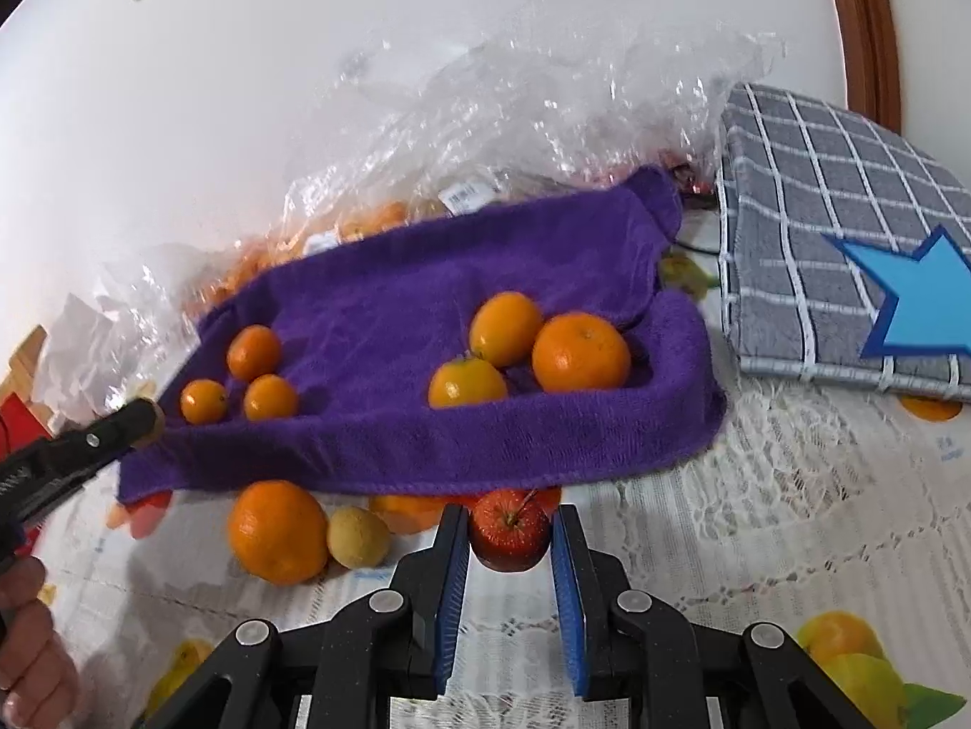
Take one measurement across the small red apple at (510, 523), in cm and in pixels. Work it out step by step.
Actual size ~ 2.2 cm
Endpoints: (510, 489), (510, 571)
Size in pixels = 571 - 489 = 82 px
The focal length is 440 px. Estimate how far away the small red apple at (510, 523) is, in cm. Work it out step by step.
Depth = focal length * actual size / size in pixels = 440 * 2.2 / 82 = 11.8 cm
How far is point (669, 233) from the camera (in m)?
0.260
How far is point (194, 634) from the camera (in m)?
0.147
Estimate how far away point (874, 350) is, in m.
0.139
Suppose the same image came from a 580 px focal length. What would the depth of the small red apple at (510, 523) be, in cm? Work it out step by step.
Depth = focal length * actual size / size in pixels = 580 * 2.2 / 82 = 15.6 cm
